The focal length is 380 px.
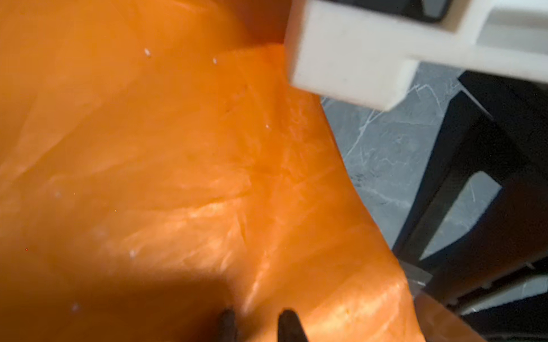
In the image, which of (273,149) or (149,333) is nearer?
(149,333)

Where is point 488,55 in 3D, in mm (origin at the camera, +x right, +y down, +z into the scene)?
(44, -23, 77)

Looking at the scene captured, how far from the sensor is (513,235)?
0.382ft

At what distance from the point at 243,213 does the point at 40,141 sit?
5.0 cm

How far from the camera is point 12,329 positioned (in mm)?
70

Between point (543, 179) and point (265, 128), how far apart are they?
3.12 inches

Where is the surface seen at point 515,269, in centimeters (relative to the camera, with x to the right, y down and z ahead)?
(7.0, 2.6, 11.7)

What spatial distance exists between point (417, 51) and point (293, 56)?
26mm

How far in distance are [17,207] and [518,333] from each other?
15.4cm

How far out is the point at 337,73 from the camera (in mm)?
82

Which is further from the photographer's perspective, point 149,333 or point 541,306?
point 541,306

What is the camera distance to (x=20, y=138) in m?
0.067

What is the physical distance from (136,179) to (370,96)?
0.055 meters

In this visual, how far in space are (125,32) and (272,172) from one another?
0.052 meters

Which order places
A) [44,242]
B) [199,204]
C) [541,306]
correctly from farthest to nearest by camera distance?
[541,306] → [199,204] → [44,242]

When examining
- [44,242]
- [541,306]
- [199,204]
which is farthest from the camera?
[541,306]

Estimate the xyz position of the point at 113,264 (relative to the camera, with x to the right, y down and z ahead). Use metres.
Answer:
(-0.033, 0.018, 0.080)

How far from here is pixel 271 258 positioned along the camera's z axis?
107 mm

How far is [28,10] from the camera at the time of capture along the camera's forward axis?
65 mm

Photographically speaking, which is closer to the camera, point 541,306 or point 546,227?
point 546,227

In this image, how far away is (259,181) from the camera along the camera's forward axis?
4.13 inches

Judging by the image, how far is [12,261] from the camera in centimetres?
6.8

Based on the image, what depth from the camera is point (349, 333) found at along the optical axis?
0.362 feet
